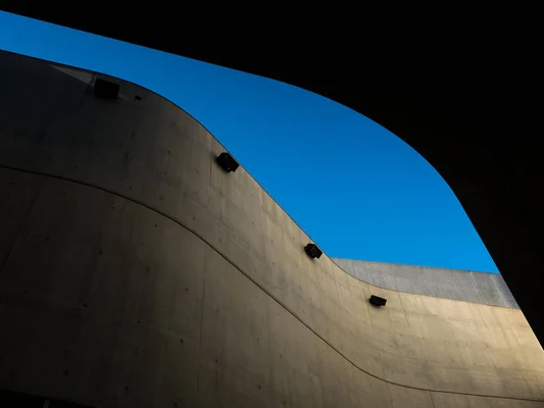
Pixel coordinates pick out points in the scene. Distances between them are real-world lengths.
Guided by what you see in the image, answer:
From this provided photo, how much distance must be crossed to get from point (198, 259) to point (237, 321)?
1.17 metres

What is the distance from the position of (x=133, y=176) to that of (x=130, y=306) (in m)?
2.27

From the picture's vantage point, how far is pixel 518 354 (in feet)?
39.8

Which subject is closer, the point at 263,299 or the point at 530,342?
the point at 263,299

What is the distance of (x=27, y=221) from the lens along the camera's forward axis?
558 centimetres

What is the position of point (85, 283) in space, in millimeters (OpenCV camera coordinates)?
(-2242, 950, 5375)

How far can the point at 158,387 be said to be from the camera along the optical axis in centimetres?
514

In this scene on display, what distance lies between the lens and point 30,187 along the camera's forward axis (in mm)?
5943

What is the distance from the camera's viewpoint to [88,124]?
24.0 feet

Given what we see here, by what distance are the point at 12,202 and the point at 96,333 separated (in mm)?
2085

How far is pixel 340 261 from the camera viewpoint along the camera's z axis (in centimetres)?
1726

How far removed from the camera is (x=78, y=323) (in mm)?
4962

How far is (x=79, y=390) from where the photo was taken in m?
4.49

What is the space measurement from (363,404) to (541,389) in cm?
533

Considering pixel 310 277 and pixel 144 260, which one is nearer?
pixel 144 260

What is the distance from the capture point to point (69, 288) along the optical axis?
5218 millimetres

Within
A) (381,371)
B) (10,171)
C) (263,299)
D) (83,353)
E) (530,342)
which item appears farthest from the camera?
(530,342)

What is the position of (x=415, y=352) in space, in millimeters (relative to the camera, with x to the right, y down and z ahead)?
(3671, 3792, 11523)

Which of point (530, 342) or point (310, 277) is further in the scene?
point (530, 342)

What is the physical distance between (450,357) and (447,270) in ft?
22.0

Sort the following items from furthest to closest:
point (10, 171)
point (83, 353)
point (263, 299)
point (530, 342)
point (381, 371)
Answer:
point (530, 342) → point (381, 371) → point (263, 299) → point (10, 171) → point (83, 353)

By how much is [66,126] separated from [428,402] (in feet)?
31.3

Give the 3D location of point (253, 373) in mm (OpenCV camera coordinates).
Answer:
(-278, 2562, 6779)
